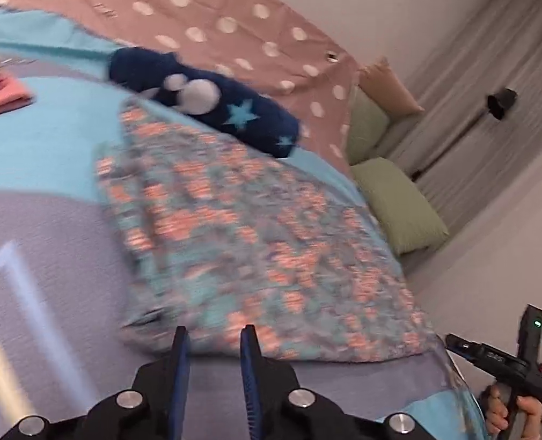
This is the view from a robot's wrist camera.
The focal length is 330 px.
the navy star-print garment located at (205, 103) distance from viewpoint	51.1 cm
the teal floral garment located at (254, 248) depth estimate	27.3 cm
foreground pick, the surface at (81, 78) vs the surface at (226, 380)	The surface at (226, 380)
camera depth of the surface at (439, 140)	153.2 cm
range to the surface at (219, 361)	17.6 cm
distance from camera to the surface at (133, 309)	16.5 cm
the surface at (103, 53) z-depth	56.4 cm
